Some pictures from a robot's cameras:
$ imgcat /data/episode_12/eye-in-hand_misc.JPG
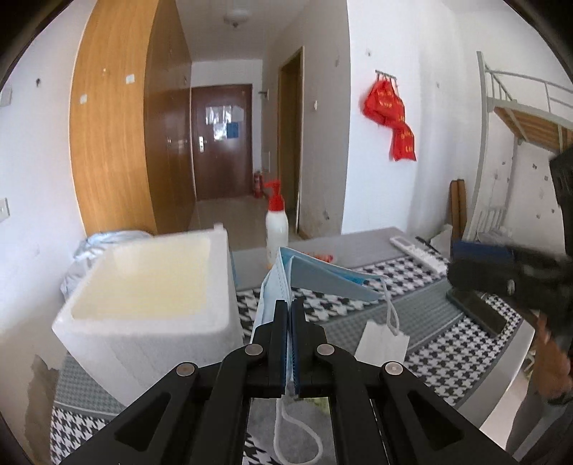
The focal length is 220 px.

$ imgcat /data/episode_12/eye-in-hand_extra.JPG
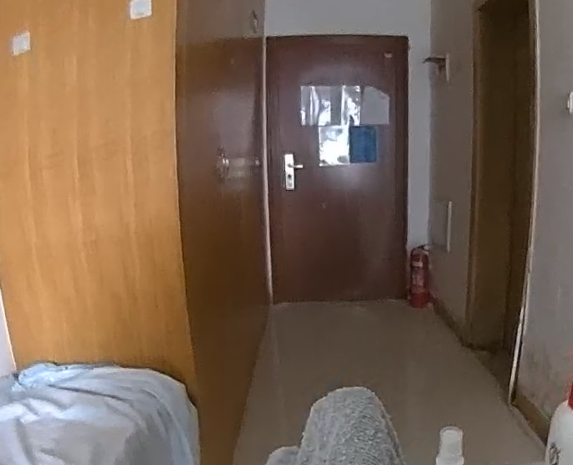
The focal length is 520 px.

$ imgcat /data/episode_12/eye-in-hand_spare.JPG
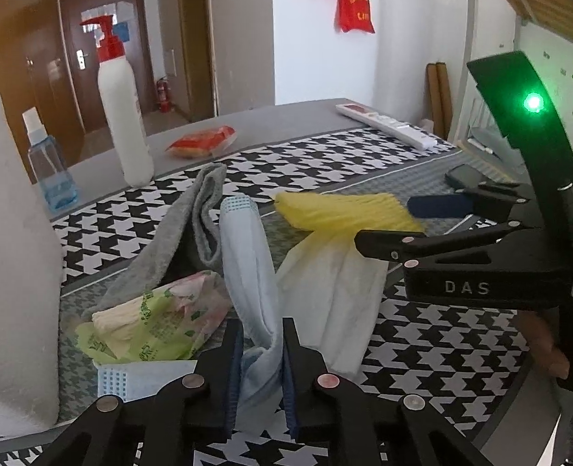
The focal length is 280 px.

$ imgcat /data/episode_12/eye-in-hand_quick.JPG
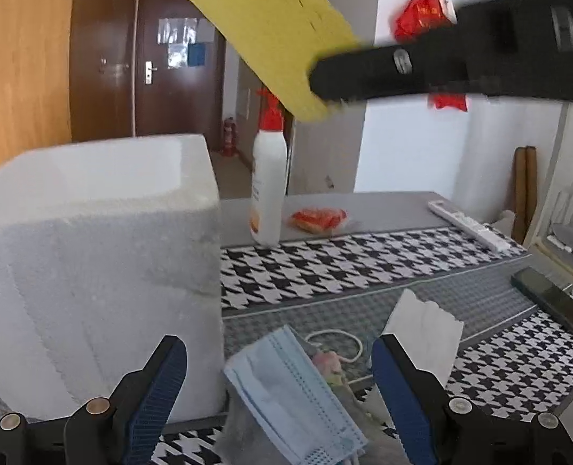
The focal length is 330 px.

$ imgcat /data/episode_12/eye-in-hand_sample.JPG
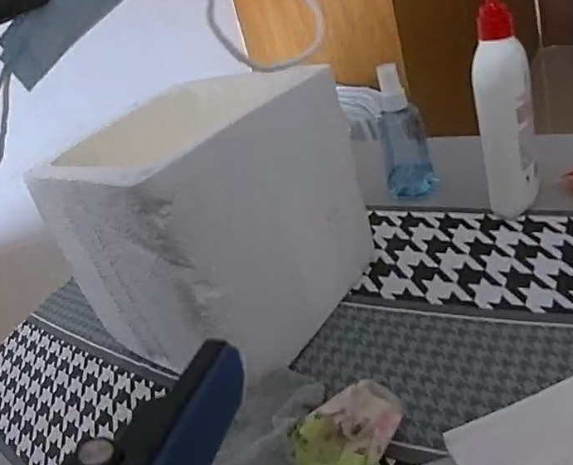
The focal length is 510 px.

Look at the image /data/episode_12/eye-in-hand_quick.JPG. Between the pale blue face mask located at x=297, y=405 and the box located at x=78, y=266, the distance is 0.13 m.
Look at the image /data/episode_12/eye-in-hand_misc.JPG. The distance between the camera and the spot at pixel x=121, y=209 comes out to 1.10 m.
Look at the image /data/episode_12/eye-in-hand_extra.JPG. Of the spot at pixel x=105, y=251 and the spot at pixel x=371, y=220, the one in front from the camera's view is the spot at pixel x=105, y=251.
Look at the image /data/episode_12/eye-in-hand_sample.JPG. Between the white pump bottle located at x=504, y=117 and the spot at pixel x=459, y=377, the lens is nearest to the spot at pixel x=459, y=377.
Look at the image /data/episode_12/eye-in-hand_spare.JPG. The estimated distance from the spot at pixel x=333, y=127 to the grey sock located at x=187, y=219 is 0.34 m.
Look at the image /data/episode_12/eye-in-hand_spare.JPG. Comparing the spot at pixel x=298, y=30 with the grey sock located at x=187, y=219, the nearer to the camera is the grey sock located at x=187, y=219.
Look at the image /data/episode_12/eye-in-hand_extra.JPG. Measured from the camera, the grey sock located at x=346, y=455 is 0.11 m away.
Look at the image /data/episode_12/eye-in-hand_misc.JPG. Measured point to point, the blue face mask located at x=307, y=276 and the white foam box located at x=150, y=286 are 0.23 m apart.
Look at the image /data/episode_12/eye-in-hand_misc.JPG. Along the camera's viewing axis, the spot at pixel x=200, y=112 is 2.89 m out.
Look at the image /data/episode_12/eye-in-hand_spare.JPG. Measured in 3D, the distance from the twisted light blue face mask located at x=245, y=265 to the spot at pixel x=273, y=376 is 0.05 m.
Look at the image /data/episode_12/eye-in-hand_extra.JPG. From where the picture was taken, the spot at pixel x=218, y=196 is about 1.92 m away.
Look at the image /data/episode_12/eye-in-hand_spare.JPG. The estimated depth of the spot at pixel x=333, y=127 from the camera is 0.43 m.
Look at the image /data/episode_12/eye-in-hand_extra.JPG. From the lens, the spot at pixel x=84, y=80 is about 1.28 m away.
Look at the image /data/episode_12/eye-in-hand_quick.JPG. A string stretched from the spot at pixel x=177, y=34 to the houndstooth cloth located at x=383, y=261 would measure 3.69 m.
